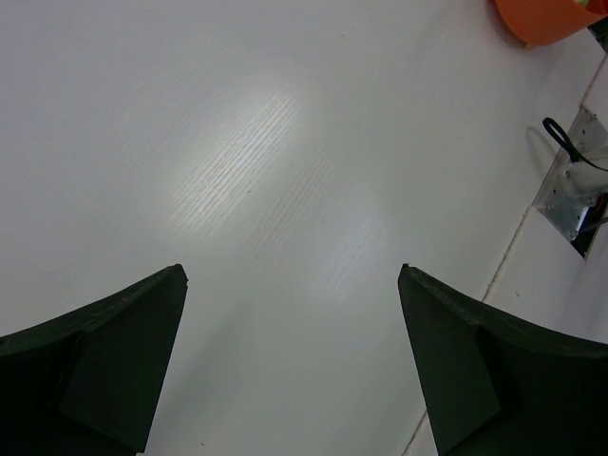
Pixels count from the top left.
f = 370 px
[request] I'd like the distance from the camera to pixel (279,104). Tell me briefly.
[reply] The depth of pixel (279,104) is 39.5 cm.
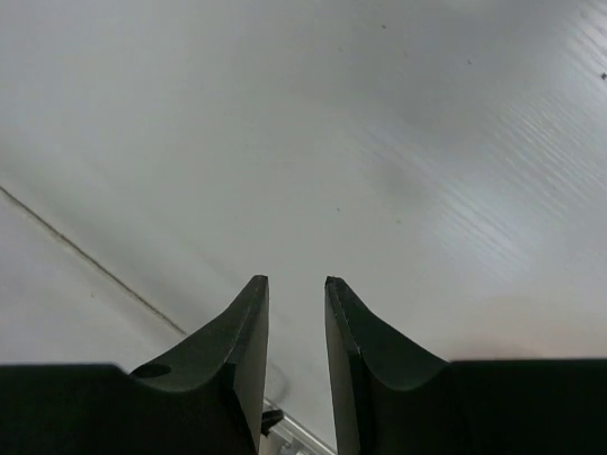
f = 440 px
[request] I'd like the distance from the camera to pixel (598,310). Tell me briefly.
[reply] The depth of pixel (598,310) is 26.3 cm.
